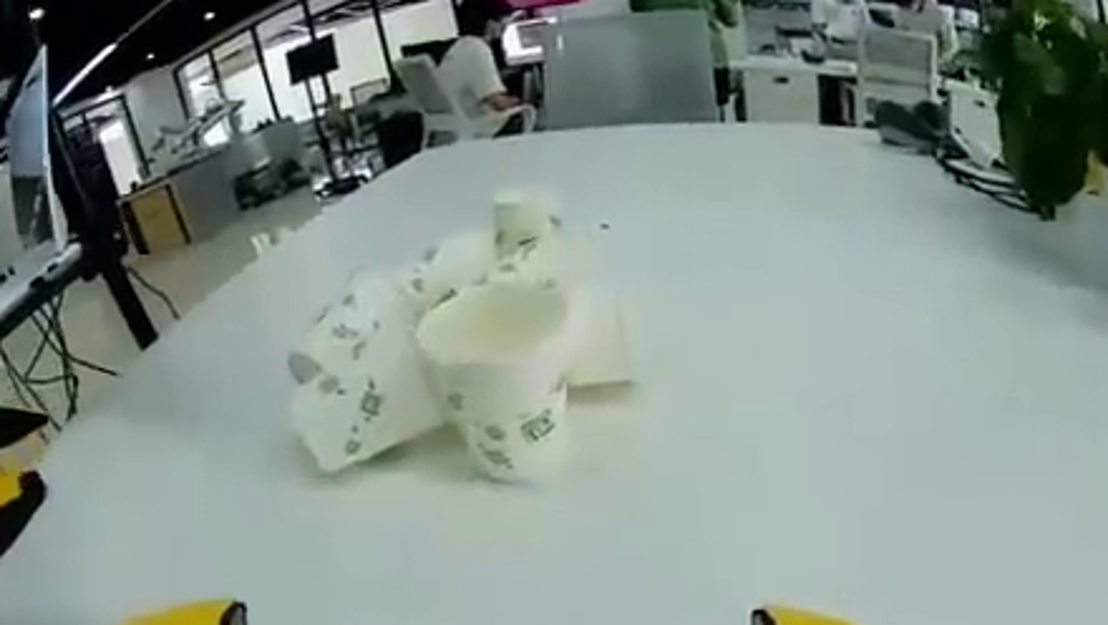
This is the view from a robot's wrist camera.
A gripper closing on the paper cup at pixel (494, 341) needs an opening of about 6.2 centimetres.
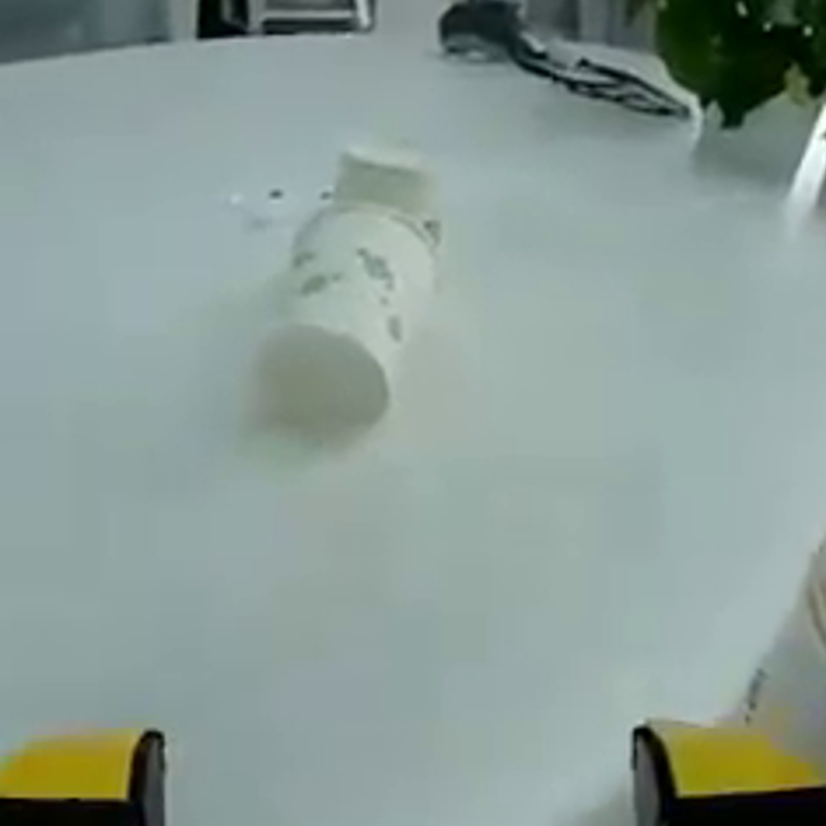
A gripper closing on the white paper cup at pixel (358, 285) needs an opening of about 5.0 centimetres.
